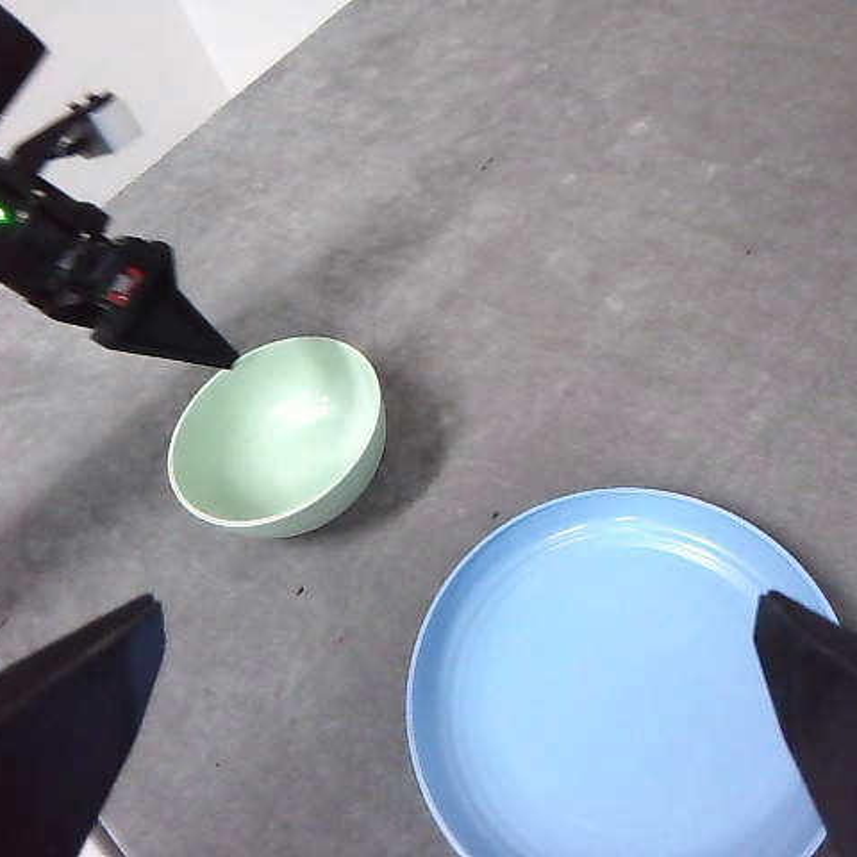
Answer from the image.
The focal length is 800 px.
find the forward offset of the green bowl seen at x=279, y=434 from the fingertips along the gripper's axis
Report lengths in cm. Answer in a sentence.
That'd be 39.8 cm.
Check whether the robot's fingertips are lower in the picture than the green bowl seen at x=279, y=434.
Yes.
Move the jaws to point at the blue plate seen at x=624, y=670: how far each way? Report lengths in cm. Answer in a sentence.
7.8 cm to the right and 17.7 cm down should do it.
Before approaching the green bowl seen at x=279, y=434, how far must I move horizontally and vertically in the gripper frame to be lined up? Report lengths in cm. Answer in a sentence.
To center the green bowl seen at x=279, y=434 on the tool axis, the gripper moves 12.1 cm to the left and 12.9 cm down.
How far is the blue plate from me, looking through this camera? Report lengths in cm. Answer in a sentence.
I'd estimate 38.6 cm.
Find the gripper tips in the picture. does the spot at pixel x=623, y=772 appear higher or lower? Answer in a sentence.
The spot at pixel x=623, y=772 is lower in the picture.
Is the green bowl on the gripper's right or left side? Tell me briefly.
left
